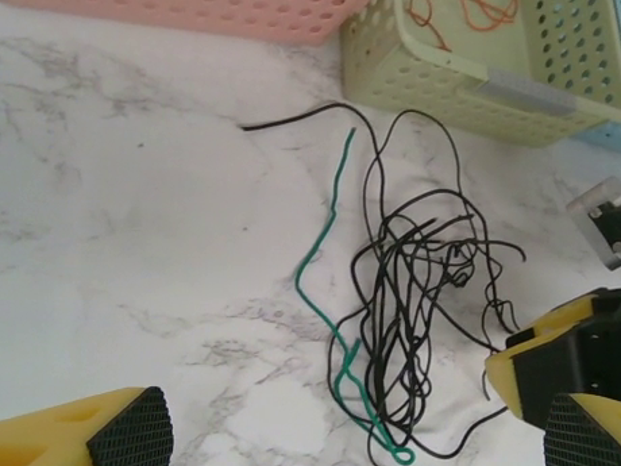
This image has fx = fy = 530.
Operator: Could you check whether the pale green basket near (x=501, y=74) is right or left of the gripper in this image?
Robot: right
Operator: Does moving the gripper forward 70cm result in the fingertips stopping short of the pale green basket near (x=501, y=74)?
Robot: nope
